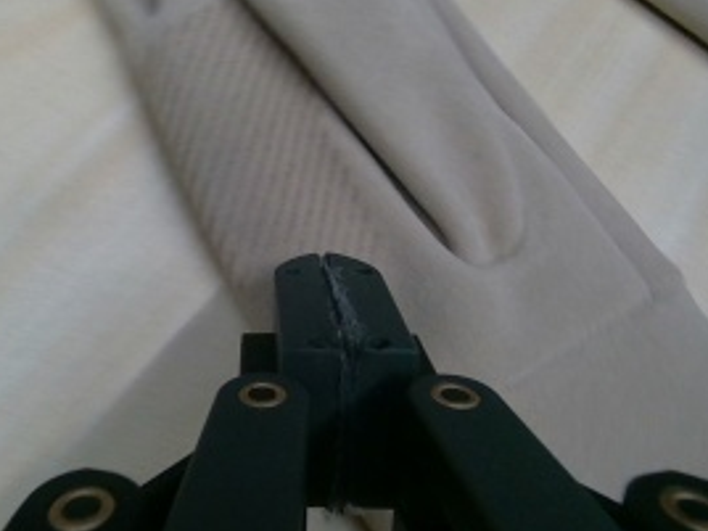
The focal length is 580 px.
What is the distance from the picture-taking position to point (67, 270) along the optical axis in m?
0.11

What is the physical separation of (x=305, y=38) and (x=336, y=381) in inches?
3.27

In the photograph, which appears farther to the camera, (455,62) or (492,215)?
(455,62)

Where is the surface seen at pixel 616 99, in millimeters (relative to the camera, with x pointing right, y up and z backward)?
(71, 46, -169)

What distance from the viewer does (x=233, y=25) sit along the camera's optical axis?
130 mm

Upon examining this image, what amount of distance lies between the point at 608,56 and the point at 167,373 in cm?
15.1

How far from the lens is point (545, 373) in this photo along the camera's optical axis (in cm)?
10.6

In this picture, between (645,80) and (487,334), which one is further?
(645,80)

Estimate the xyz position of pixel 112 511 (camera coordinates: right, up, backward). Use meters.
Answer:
(-0.024, -0.024, -0.053)

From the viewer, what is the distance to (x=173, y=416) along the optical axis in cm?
10.7

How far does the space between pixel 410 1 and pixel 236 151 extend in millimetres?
68

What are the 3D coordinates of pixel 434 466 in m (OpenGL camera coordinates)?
(0.009, -0.022, -0.065)

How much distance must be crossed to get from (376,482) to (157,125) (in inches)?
3.43

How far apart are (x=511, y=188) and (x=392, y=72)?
37mm

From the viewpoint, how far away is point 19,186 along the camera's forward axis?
0.11 meters

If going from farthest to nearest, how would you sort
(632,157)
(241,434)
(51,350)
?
(632,157)
(51,350)
(241,434)

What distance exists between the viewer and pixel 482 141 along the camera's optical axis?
0.413 feet

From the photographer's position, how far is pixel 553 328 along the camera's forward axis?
0.11 m

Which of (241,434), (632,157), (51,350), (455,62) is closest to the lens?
(241,434)

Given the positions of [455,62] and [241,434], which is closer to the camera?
[241,434]

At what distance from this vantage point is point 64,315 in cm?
10.7

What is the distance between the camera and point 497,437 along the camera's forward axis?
0.07m

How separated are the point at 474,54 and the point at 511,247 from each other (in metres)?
0.07
